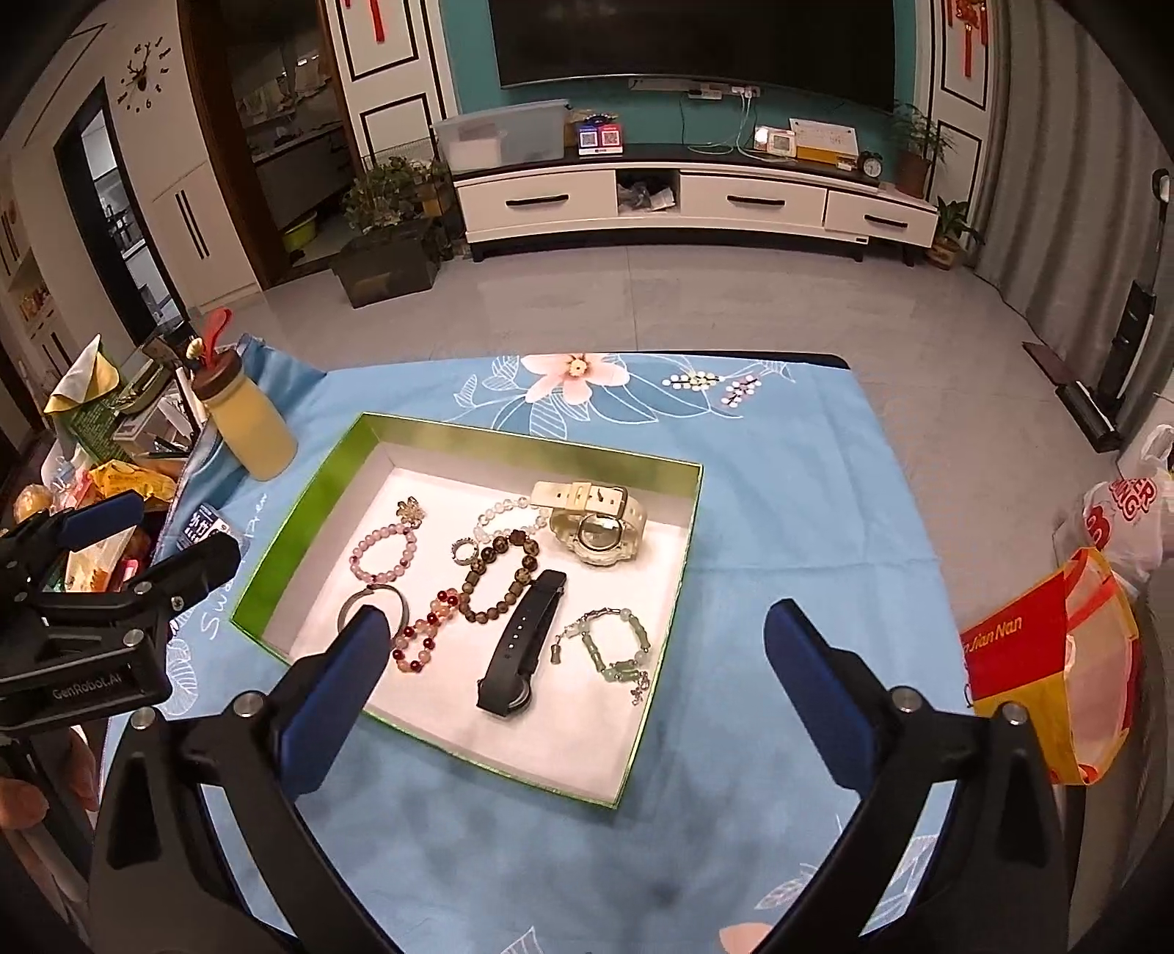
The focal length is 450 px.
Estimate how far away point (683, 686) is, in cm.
25.8
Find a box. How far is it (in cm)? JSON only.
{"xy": [511, 133], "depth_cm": 126.2}
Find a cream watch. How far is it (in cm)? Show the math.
Pixel: (596, 531)
Endpoints: (549, 517), (644, 531)
Size in the image = √((644 − 549)² + (531 − 517)²) = 96 px
Physical size ≈ 6.4 cm
Distance = focal length × physical size ÷ size in the image = 450 × 6.4 ÷ 96 = 30.0 cm
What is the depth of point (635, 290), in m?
1.410
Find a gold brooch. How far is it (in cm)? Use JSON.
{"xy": [409, 511], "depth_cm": 35.1}
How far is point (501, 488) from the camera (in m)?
0.361
